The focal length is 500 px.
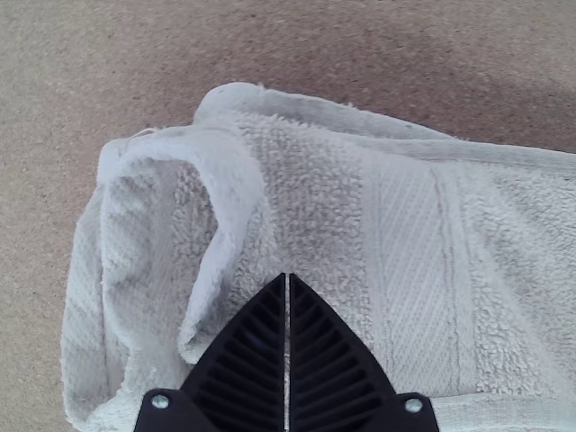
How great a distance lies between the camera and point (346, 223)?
0.161 m

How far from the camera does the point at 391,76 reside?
166 millimetres

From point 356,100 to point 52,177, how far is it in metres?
0.116

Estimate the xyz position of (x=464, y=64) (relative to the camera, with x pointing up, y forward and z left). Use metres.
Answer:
(0.060, 0.165, -0.063)

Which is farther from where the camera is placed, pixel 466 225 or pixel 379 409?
pixel 466 225

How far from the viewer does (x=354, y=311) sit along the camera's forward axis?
0.161 meters

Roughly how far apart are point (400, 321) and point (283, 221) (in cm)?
5.2

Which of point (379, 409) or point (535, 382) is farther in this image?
point (535, 382)

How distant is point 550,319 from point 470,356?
0.123ft

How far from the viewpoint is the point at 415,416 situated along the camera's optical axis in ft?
0.296

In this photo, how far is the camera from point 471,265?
0.531 feet

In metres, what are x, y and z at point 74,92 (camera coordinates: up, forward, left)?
(0.051, 0.165, 0.084)

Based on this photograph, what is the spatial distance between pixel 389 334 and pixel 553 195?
81mm

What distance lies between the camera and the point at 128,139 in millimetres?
162

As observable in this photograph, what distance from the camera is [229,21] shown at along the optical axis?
6.44 inches

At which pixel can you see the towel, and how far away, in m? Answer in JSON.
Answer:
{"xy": [414, 261], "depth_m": 0.162}

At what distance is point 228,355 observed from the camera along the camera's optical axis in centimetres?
11.3
